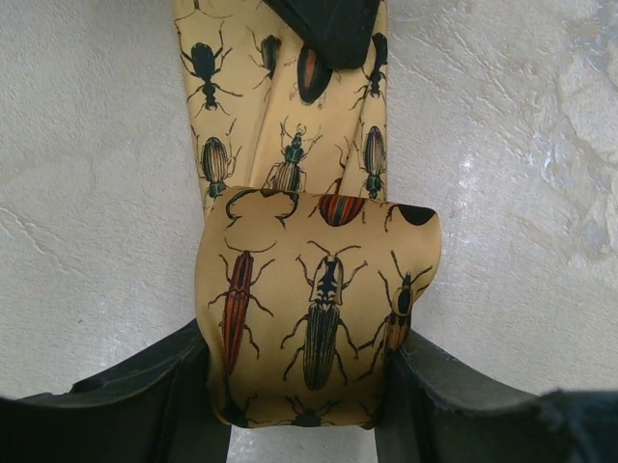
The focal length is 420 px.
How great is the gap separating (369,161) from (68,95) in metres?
0.111

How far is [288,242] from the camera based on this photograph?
0.099 metres

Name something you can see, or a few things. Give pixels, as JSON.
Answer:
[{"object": "tan-gold tie", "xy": [317, 290]}]

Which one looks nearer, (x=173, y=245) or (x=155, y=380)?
(x=155, y=380)

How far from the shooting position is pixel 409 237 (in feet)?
0.321

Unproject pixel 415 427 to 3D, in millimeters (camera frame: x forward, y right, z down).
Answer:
(67, 17, 32)

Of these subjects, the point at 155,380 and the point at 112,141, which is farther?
the point at 112,141

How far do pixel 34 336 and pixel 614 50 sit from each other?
24.5 cm

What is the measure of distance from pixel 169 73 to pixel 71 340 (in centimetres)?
10.4

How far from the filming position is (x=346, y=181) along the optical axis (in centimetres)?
14.6

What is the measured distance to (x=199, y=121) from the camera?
0.491 feet

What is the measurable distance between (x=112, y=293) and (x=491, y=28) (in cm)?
17.3

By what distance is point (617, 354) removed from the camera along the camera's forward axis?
15.9 centimetres

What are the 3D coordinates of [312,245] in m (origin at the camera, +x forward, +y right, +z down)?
(0.099, 0.001, 0.003)

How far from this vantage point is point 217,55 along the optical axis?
0.146 metres

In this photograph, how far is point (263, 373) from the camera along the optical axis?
9.5cm

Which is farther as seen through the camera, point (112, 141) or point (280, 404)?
point (112, 141)

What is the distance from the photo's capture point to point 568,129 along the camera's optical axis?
0.156m
